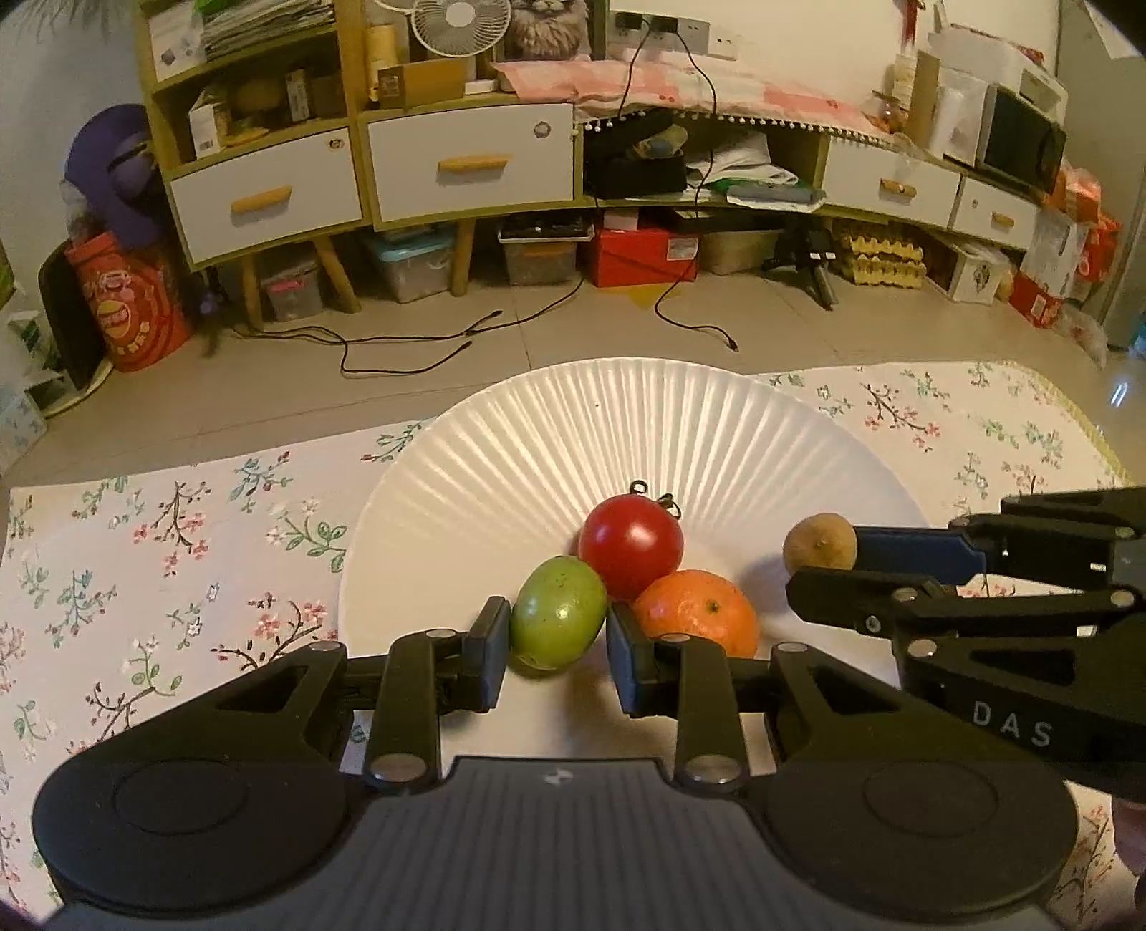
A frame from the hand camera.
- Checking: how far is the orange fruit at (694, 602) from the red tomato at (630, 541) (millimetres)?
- about 34 millimeters
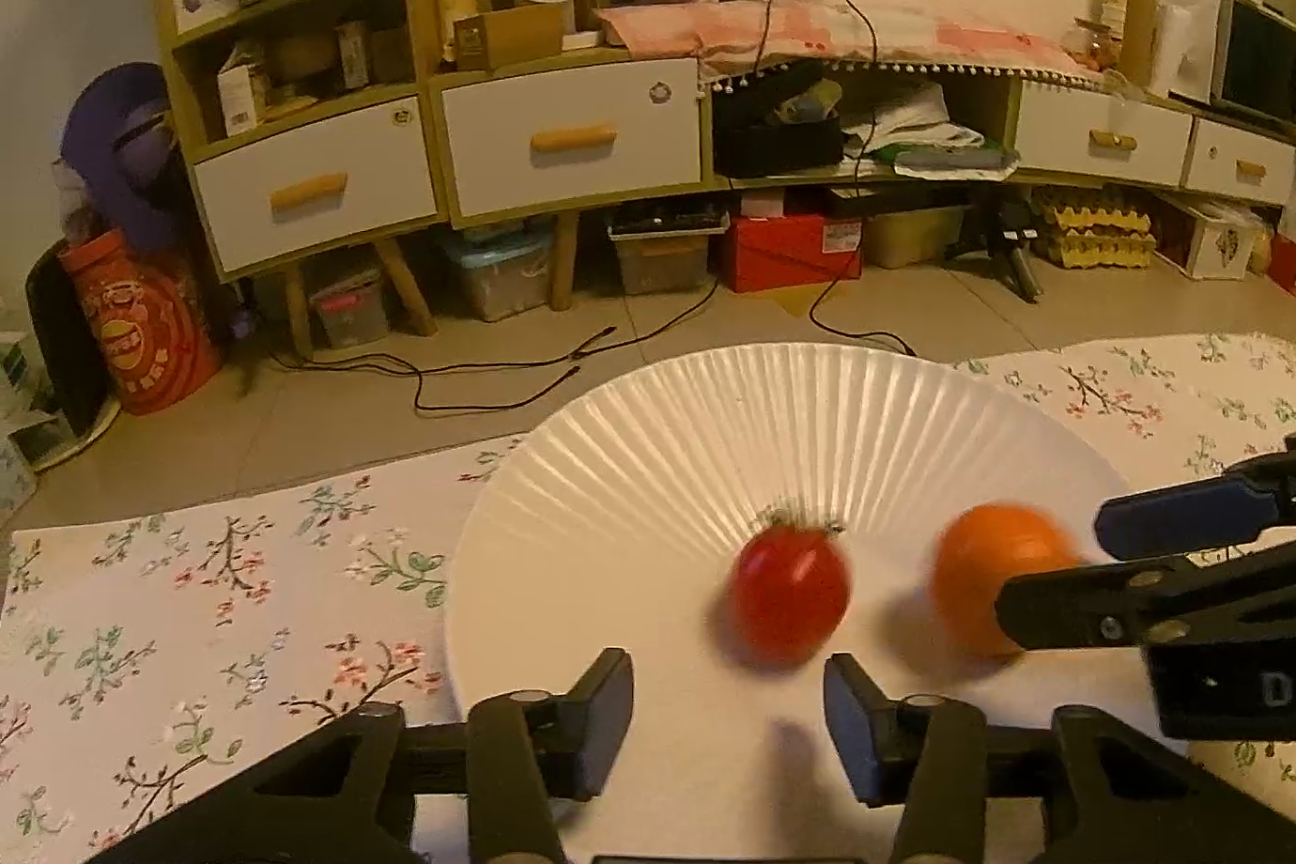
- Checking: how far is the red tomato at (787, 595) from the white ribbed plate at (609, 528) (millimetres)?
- about 63 millimeters
